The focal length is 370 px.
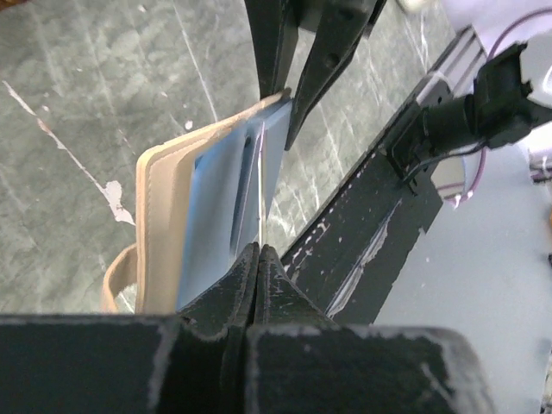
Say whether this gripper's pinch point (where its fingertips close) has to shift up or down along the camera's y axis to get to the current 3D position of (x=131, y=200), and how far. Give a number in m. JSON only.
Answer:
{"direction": "up", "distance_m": 0.023}

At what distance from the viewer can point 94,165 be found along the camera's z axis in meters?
0.247

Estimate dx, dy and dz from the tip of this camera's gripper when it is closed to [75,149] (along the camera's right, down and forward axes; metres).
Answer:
(-0.125, -0.056, 0.093)

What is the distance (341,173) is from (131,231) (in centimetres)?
21.9

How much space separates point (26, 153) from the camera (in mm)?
225

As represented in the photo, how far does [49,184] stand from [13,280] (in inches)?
2.37

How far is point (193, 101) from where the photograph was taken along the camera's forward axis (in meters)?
0.299

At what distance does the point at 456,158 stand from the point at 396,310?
260 millimetres

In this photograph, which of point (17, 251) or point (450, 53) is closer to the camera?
point (17, 251)

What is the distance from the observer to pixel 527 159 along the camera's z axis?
69.8 centimetres

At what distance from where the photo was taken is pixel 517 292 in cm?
58.5

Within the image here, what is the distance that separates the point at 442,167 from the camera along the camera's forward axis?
503mm

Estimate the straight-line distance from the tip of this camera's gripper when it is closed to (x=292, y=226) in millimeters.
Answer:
191

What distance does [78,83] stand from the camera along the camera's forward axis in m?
0.249

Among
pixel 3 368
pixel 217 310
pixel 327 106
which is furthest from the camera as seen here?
pixel 327 106

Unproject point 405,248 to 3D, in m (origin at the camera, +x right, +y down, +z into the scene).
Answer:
(0.149, 0.048, 0.426)

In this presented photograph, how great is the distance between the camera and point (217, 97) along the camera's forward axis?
1.027 feet

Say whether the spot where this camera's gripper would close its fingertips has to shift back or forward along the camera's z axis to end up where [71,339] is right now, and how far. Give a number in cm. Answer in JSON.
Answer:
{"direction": "back", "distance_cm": 11.6}

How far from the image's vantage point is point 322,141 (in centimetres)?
37.8

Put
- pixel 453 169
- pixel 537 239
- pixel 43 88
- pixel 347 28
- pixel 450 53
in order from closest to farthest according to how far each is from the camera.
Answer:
pixel 347 28 < pixel 43 88 < pixel 453 169 < pixel 450 53 < pixel 537 239

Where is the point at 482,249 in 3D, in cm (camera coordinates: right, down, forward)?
(30.1, 6.2, 53.7)

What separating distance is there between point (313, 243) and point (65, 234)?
205 mm

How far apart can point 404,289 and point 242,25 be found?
31.9cm

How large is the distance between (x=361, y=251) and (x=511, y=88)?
0.716ft

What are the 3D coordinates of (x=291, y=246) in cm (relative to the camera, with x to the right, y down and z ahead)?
(1.5, 3.6, 33.8)

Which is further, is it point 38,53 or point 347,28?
point 38,53

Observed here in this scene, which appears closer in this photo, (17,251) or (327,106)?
(17,251)
